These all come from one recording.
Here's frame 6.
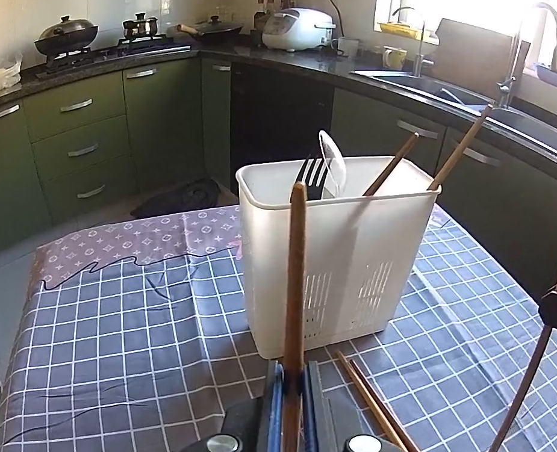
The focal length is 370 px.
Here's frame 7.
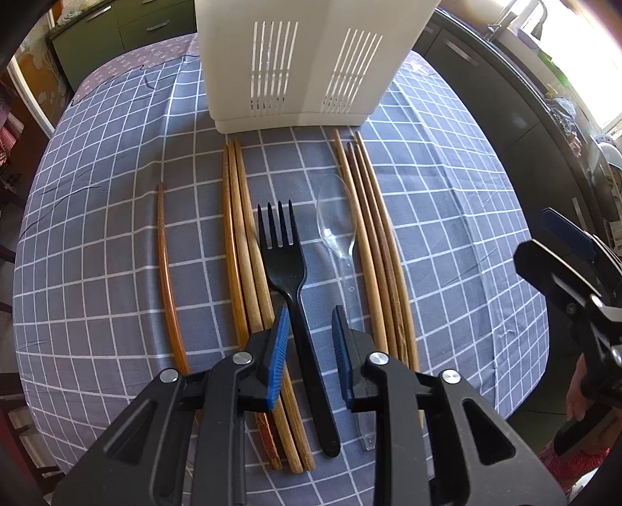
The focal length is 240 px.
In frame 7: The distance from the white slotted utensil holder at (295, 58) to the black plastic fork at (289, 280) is 0.138 metres.
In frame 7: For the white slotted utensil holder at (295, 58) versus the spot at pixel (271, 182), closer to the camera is the white slotted utensil holder at (295, 58).
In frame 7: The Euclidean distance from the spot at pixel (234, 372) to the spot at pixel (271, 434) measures 0.082 metres.
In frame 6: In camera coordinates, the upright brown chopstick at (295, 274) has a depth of 0.117 metres.
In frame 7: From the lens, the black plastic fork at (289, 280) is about 0.141 metres away.
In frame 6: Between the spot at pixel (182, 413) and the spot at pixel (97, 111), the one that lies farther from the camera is the spot at pixel (97, 111).
